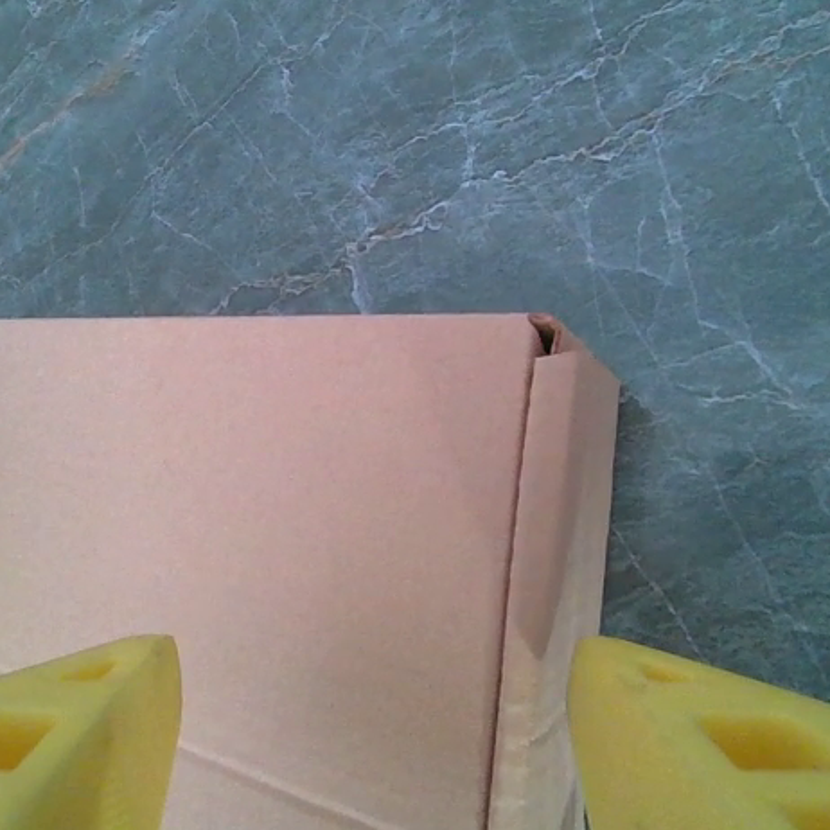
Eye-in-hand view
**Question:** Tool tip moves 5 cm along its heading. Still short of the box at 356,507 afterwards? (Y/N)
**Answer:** N

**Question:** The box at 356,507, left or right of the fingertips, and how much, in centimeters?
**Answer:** left by 0.3 cm

